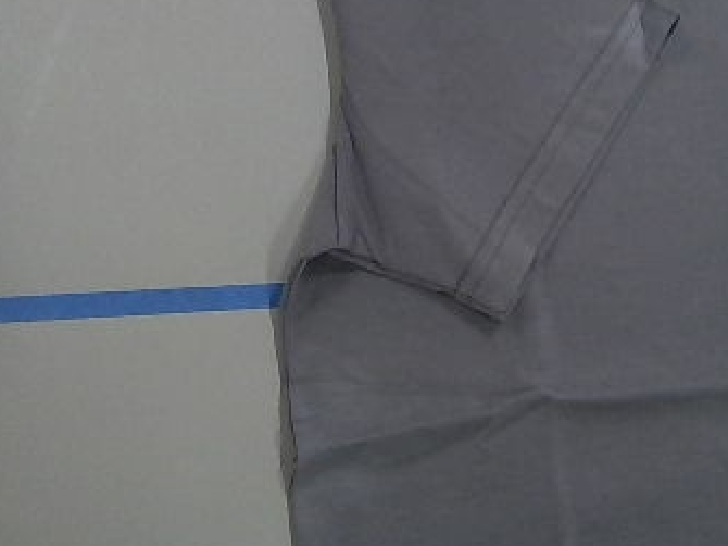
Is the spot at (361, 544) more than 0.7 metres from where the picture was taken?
No.
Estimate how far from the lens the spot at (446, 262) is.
0.420 metres.
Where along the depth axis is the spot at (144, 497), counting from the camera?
0.387 metres.
